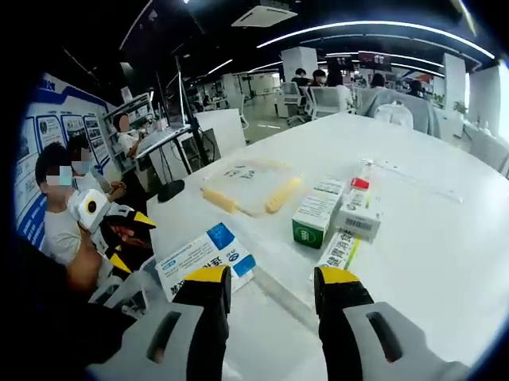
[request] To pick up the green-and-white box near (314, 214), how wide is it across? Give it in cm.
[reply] Close to 4.9 cm.
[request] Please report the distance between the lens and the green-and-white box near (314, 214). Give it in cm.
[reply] About 23.6 cm.
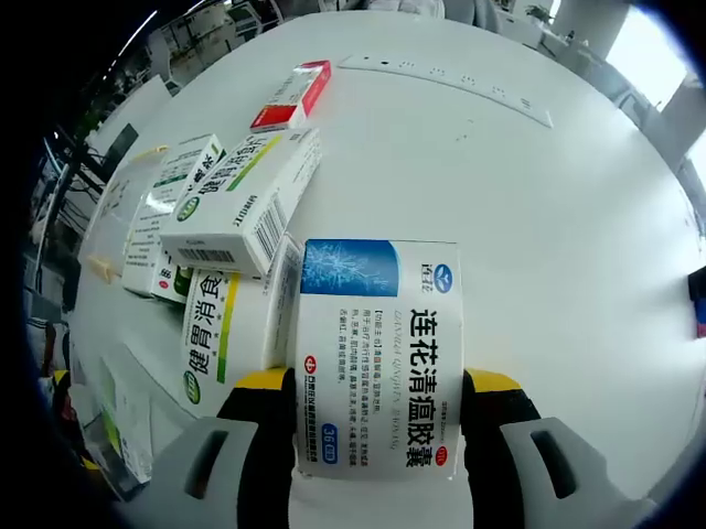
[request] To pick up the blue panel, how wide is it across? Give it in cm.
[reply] Close to 2.6 cm.
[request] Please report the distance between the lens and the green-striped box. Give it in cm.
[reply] About 9.8 cm.
